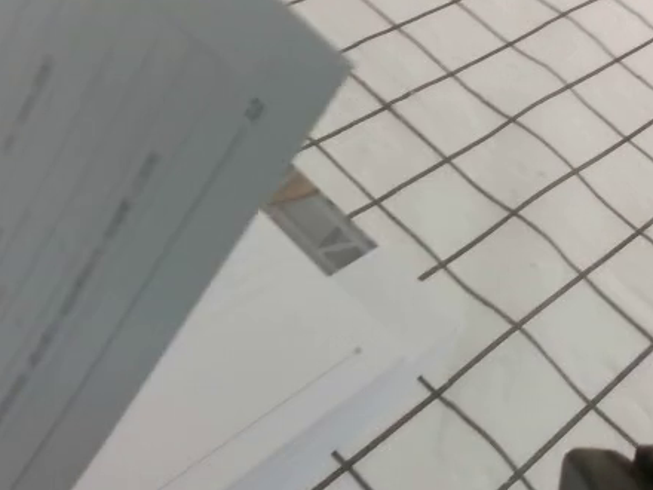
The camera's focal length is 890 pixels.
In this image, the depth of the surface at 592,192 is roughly 433 millimetres.
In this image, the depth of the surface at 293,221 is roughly 359 millimetres.
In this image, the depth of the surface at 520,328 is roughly 365 millimetres.
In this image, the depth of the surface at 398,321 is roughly 341 millimetres.
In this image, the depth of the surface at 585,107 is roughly 476 millimetres.
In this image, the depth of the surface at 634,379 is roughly 365 millimetres.
